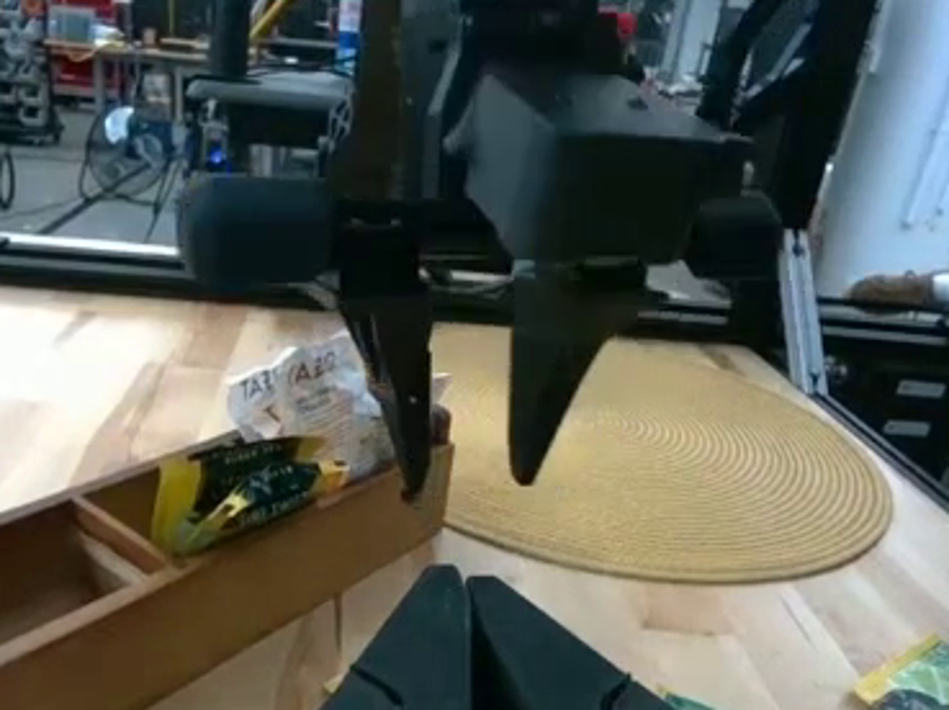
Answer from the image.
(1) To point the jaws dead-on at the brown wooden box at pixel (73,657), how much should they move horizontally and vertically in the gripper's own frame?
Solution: Before approaching the brown wooden box at pixel (73,657), the arm must first move 10.8 cm left and 8.4 cm down.
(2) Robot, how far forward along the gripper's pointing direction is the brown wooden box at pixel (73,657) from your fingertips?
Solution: Projected onto the approach axis, the distance from the fingertips to the brown wooden box at pixel (73,657) comes to 11.8 cm.
